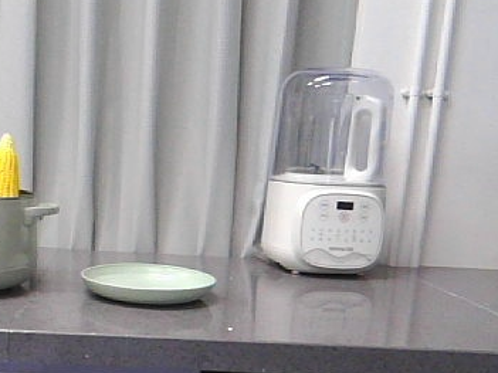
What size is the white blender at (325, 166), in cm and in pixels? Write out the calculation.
Actual span ≈ 35.8 cm
Opposite edges: (319, 273), (332, 70)
Apparent span = √((332 − 319)² + (273 − 70)²) = 203 px
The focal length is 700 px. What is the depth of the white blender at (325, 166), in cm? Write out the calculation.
Depth = focal length × actual span ÷ apparent span = 700 × 35.8 ÷ 203 = 123.4 cm
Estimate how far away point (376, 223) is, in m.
1.245
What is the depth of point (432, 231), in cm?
146.8
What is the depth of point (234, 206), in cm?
143.7
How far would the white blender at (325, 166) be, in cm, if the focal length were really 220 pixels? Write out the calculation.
Depth = focal length × actual span ÷ apparent span = 220 × 35.8 ÷ 203 = 38.8 cm
